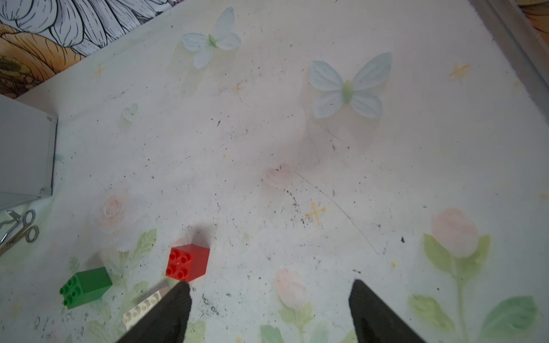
Prompt: Suppose you drive the end effector forward by 8 centimeters. Would you still come up short of the dark green brick?
Response: Yes.

Prompt: By how much, and which way, is the dark green brick off to the side of the gripper?
Response: Probably 25.8 centimeters to the left.

